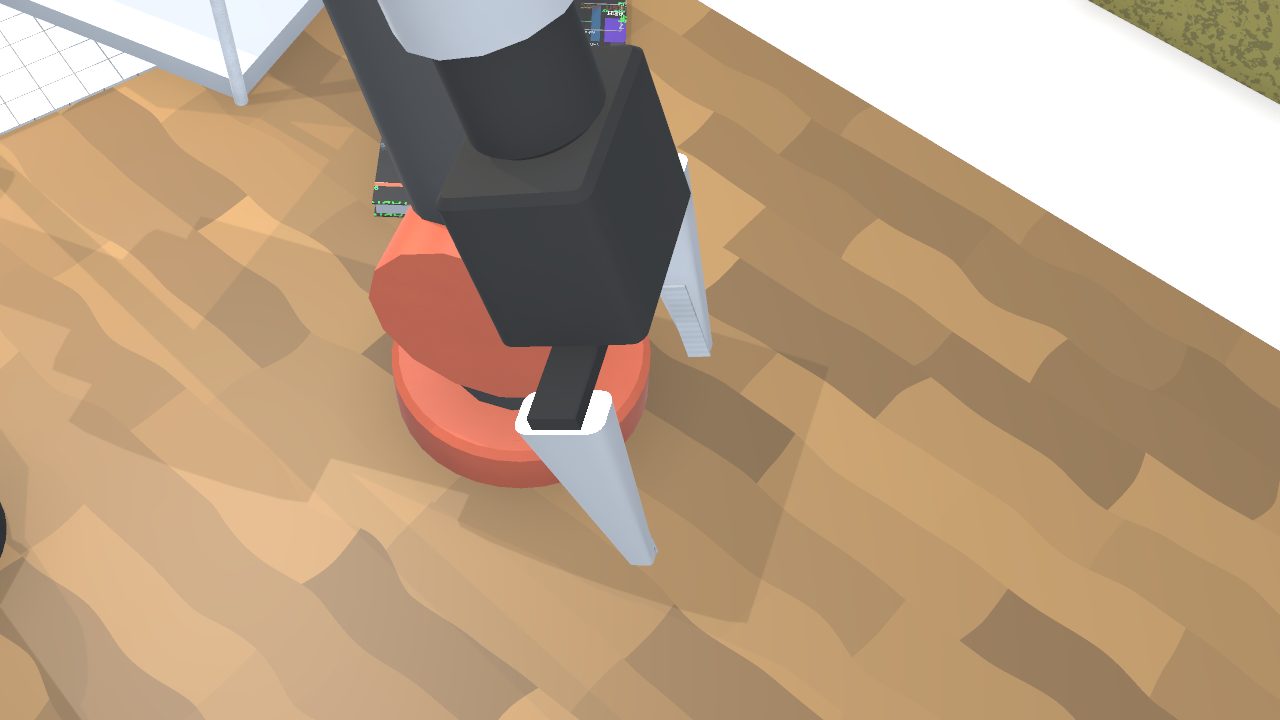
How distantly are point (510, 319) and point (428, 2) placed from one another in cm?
10.4

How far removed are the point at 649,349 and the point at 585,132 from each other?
0.426 meters

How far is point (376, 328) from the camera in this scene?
2.909ft

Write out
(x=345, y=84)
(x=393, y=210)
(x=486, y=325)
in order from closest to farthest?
1. (x=486, y=325)
2. (x=393, y=210)
3. (x=345, y=84)

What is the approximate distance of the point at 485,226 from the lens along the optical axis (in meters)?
0.423

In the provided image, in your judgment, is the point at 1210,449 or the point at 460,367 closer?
the point at 460,367

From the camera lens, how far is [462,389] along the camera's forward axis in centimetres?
82.3

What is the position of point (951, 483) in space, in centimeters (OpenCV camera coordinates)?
(16.7, 6.6, 84.3)

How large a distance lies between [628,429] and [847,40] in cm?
119.3

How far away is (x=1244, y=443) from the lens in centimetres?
86.4

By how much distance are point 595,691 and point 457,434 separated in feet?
0.488

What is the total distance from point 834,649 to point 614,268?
41.0cm

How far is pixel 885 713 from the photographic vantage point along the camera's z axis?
2.515ft

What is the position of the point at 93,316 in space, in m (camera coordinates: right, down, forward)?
(-0.308, -0.025, 0.884)

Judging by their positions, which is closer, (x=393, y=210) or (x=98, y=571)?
(x=98, y=571)

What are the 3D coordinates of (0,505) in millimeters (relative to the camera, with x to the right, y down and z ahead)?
(-327, 74, 801)

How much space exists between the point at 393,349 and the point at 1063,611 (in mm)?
375

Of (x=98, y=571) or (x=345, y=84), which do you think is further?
(x=345, y=84)

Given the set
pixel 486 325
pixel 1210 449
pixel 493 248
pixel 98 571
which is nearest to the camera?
pixel 493 248

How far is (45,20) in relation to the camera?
101.2 centimetres

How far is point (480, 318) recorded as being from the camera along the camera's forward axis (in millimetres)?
725

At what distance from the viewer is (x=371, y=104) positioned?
0.668 metres

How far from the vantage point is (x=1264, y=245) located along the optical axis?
5.770 ft
